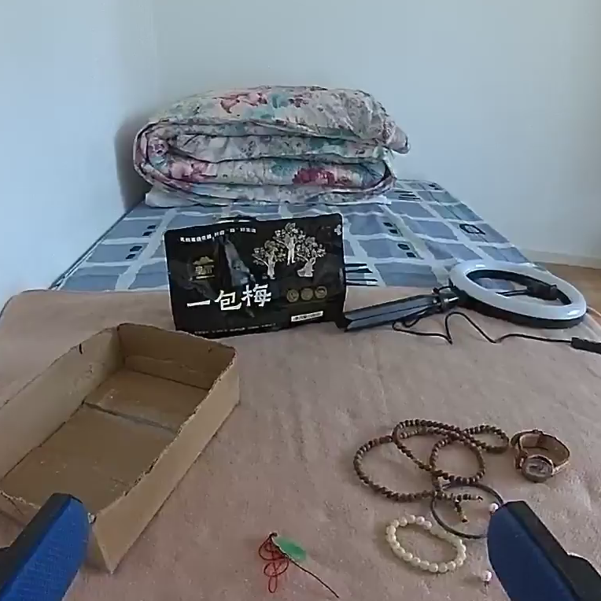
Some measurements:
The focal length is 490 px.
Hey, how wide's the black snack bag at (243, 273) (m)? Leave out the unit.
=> 0.151
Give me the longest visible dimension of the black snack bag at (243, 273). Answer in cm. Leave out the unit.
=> 23.3
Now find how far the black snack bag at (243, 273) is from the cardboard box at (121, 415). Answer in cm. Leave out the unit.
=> 24.5
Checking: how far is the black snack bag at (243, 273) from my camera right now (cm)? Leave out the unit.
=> 61.9
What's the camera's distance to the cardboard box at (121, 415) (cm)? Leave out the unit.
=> 49.1
